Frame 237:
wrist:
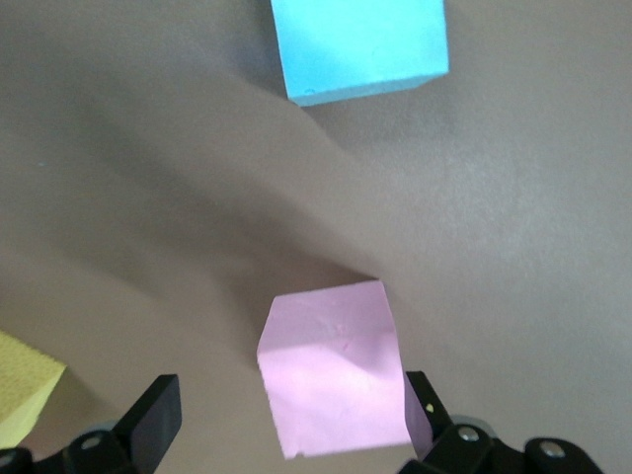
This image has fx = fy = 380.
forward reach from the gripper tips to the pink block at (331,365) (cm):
0.7
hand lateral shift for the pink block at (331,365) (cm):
1.7 to the right
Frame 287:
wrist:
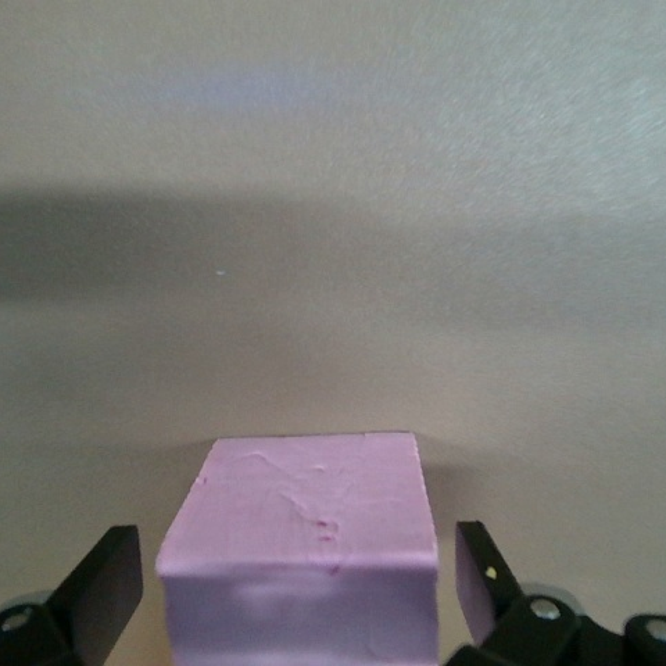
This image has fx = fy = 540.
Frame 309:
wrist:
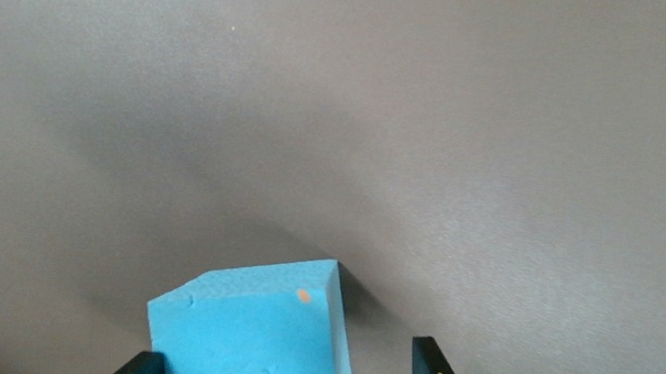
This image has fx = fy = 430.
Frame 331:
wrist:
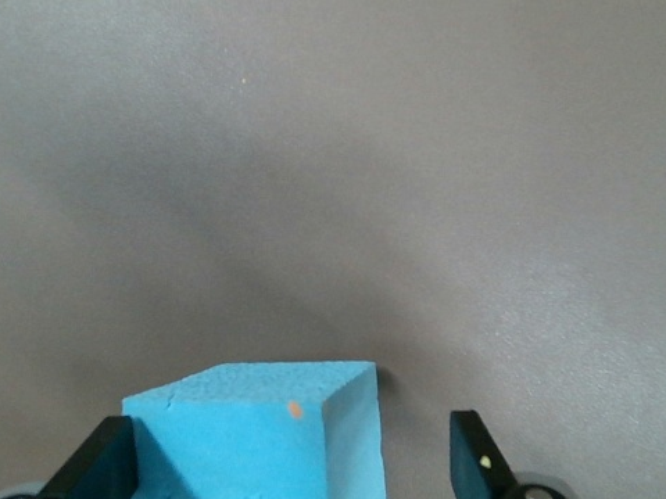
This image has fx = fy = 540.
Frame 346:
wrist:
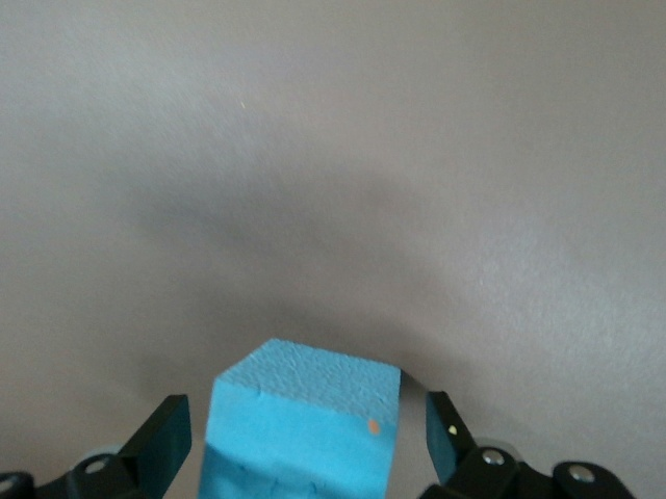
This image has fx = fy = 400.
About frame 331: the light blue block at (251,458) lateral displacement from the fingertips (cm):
0.9 to the left
